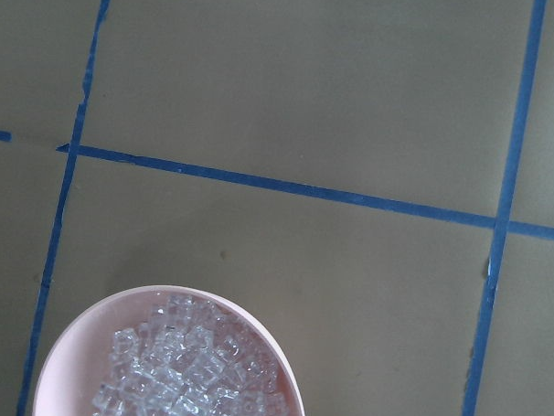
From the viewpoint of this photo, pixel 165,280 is 40 cm away.
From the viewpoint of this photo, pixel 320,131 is 39 cm away.
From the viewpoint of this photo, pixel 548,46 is 36 cm away.
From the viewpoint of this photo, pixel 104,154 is 42 cm away.
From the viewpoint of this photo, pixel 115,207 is 41 cm away.
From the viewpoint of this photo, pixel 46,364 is 31 cm away.
